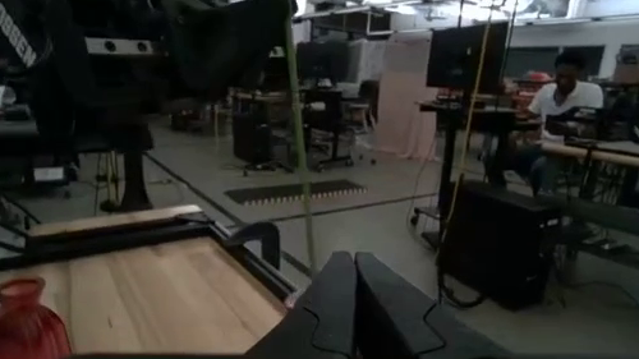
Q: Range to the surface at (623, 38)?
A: about 14.9 ft
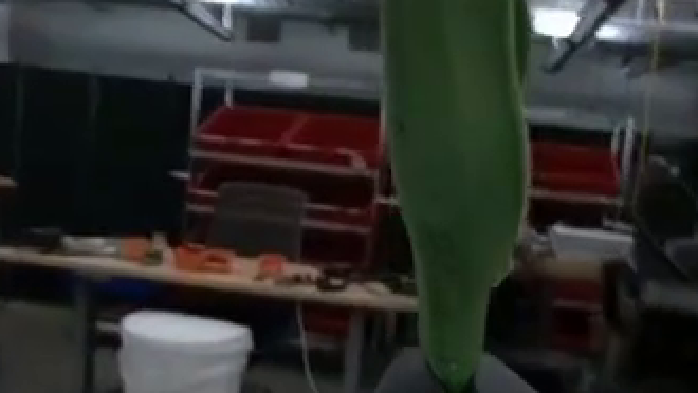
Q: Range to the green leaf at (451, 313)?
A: about 0.3 ft
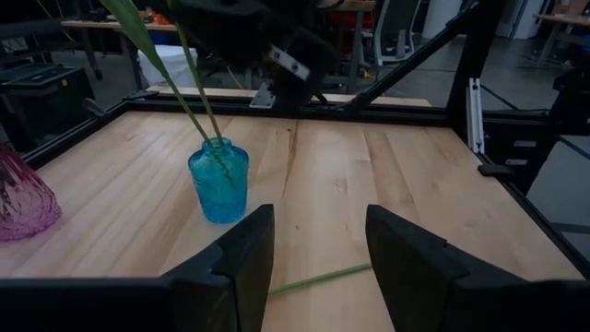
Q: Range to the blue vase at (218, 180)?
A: about 1.1 ft
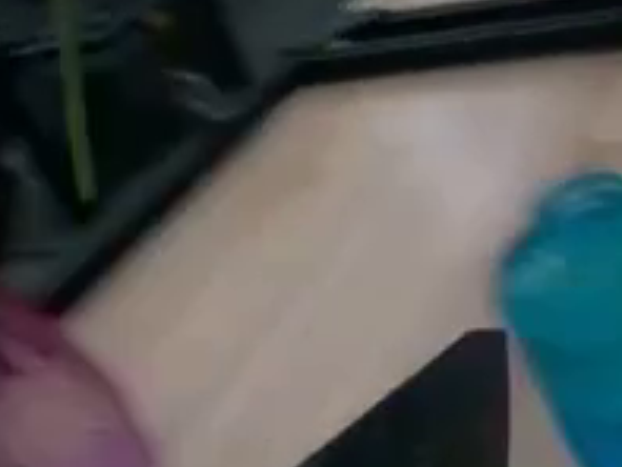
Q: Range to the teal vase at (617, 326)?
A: about 0.9 ft
